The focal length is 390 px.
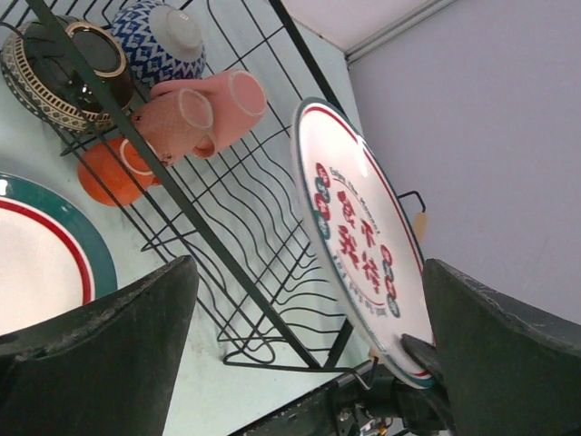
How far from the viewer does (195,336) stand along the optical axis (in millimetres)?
456

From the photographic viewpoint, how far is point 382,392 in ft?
1.993

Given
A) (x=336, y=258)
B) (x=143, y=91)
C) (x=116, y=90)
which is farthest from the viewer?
(x=143, y=91)

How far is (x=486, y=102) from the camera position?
2.691 feet

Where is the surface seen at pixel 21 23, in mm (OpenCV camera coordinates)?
(-256, -185, 384)

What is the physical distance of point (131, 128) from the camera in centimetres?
29.0

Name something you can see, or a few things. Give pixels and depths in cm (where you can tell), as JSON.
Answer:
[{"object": "blue patterned bowl", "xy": [157, 36], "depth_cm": 44.2}, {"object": "plate", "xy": [361, 236], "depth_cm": 28.1}, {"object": "dark patterned cup", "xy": [62, 64]}, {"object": "orange cup", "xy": [106, 168], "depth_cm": 36.4}]

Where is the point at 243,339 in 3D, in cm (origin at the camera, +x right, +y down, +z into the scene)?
(-5.7, 14.8, 48.1)

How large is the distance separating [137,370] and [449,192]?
874 mm

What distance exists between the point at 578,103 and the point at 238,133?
67.3 cm

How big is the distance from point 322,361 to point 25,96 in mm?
504

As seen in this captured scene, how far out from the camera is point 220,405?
1.493ft

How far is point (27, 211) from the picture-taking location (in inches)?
13.53

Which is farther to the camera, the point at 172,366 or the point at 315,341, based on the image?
the point at 315,341

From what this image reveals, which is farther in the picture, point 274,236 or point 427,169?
point 427,169

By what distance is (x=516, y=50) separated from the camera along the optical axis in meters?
0.782

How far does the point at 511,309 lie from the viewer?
8.9cm

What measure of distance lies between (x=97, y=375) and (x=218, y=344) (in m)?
0.413
